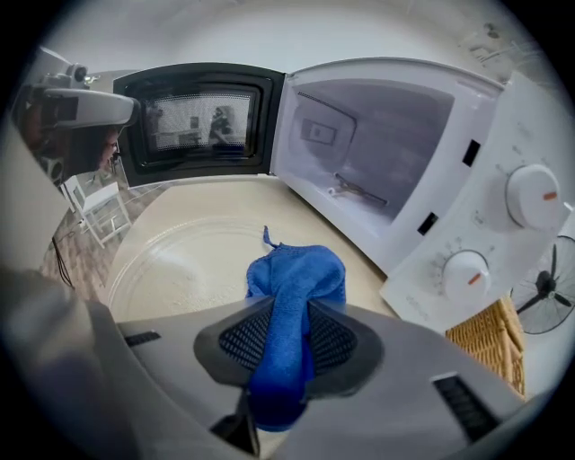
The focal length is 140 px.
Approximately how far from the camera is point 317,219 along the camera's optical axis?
246 mm

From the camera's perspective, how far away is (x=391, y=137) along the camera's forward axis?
271 millimetres

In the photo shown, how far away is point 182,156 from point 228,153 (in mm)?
102

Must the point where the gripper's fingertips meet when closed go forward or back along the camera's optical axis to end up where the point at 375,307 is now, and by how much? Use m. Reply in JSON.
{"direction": "forward", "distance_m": 0.026}

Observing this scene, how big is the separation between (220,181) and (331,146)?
1.119 ft

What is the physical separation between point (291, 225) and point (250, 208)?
0.264 ft

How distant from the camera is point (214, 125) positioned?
219 mm

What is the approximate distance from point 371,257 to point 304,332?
0.13 meters

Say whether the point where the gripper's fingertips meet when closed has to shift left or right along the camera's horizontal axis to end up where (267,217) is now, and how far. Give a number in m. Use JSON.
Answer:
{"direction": "left", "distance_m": 0.031}

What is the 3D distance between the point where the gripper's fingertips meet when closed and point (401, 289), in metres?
0.12

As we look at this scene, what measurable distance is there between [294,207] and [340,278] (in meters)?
0.18

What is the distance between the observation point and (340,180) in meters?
0.34

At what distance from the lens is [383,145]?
0.30 m

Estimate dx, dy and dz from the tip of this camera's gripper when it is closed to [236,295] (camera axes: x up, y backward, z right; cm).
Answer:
(-1.0, -1.4, -4.5)

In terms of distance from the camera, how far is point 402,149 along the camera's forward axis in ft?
0.84

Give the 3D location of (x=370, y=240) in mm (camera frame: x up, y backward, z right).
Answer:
(-12, -164, 106)

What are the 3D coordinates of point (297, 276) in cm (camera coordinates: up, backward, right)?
(-3.4, -9.9, 0.6)

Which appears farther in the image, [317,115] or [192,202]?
[317,115]

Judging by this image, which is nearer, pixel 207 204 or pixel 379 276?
pixel 379 276

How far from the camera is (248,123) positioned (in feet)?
0.80

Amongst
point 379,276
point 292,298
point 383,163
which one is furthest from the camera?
point 383,163

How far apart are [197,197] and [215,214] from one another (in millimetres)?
78

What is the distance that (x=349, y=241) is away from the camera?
0.704 ft

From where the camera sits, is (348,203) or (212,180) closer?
(348,203)

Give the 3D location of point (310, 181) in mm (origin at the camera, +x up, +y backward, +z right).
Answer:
(105, -273, 43)

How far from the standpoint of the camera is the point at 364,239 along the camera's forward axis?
172 mm

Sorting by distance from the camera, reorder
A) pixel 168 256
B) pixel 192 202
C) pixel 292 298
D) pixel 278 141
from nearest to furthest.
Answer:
pixel 292 298, pixel 168 256, pixel 192 202, pixel 278 141
